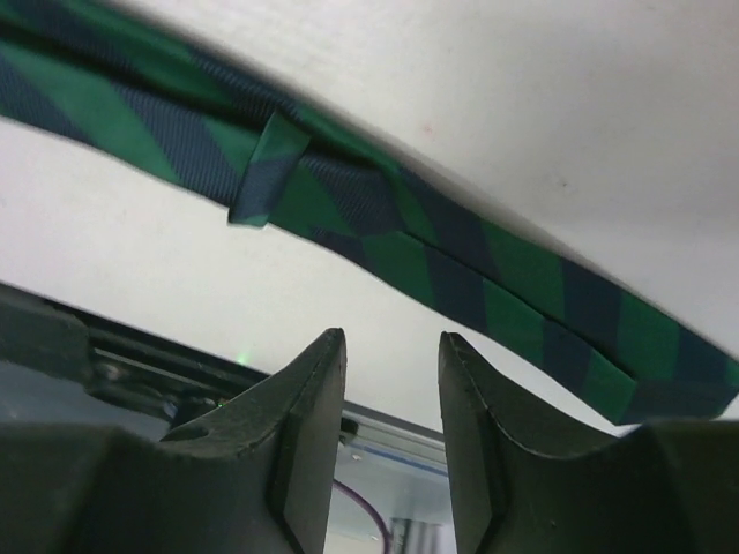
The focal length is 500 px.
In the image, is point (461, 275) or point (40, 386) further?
point (40, 386)

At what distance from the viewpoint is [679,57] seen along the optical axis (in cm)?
11.4

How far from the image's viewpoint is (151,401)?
420 mm

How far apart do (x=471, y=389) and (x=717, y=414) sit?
0.211 m

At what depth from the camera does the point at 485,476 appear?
0.069 meters

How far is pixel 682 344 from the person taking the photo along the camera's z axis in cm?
20.2

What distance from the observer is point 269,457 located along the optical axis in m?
0.062

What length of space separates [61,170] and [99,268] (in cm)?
7.4

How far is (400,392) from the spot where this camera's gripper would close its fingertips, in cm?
17.4

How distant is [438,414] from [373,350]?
86 millimetres

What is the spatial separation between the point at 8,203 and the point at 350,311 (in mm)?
163

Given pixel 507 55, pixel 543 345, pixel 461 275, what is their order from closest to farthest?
pixel 507 55 < pixel 461 275 < pixel 543 345

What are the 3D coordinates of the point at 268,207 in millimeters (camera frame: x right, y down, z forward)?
(-33, -23, 166)

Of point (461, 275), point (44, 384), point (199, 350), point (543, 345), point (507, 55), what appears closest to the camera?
point (507, 55)

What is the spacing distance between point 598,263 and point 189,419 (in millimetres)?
294

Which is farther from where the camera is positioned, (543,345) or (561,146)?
(543,345)

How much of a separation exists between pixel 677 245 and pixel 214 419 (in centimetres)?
15.6

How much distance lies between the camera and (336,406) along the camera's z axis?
0.408ft

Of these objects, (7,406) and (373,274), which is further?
(7,406)

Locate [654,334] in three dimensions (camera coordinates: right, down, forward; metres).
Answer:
(0.118, 0.024, 0.200)

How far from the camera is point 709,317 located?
0.188m

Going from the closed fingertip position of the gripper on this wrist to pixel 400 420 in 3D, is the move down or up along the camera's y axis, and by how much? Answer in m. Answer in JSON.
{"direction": "down", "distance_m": 0.086}

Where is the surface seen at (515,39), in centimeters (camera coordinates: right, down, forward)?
(3.6, -5.9, 12.1)

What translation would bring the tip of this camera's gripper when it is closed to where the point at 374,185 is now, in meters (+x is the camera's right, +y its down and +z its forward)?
(-0.005, -0.047, 0.008)

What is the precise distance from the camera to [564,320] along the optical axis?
0.203m

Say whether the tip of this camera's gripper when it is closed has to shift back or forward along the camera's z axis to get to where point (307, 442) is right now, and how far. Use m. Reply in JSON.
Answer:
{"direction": "back", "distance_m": 0.064}

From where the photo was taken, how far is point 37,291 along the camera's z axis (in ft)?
1.010
